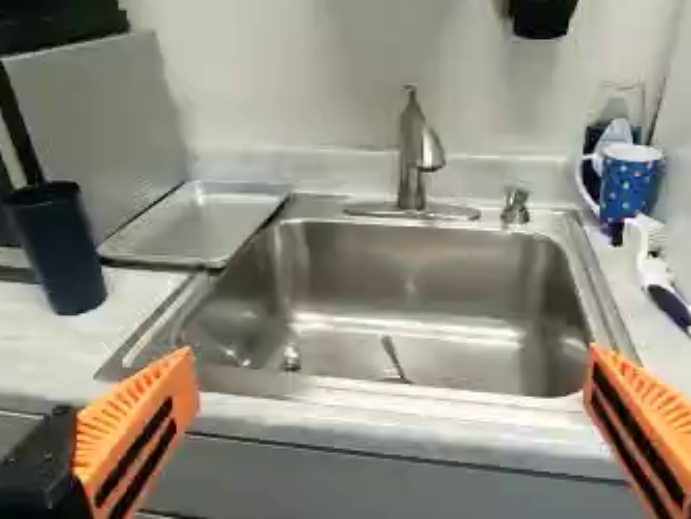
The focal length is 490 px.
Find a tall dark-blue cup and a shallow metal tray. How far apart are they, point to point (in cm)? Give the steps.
Tall dark-blue cup: at (59, 250), depth: about 61.7 cm
Shallow metal tray: at (198, 229), depth: about 89.0 cm
Gap in the image plane: about 8.1 cm
Depth gap = 89.0 - 61.7 = 27.3 cm
Total distance = sqrt(gap in the image plane^2 + depth gap^2) = sqrt(8.1^2 + 27.3^2) = 28.5 cm
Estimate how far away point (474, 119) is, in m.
0.950
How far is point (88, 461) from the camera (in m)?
0.120
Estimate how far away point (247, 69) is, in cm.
96.2
